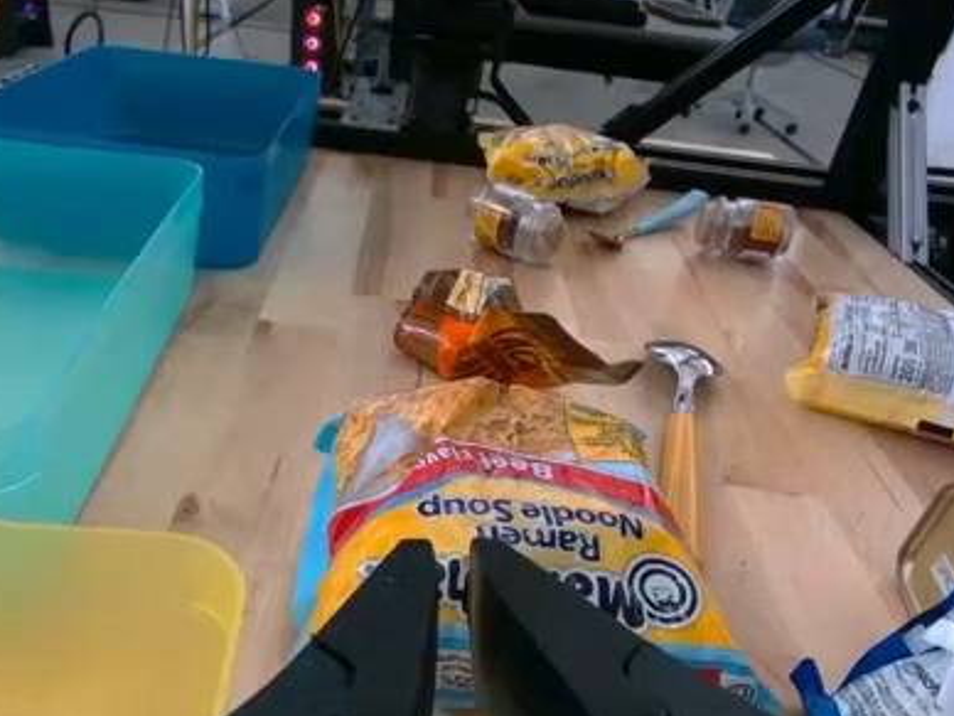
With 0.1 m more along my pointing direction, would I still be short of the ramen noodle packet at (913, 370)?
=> Yes.
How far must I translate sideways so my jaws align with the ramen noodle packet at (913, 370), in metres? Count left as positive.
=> -0.239
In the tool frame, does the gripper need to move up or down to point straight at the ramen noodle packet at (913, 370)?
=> down
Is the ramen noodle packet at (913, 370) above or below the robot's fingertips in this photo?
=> Above.
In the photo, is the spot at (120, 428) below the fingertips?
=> No.
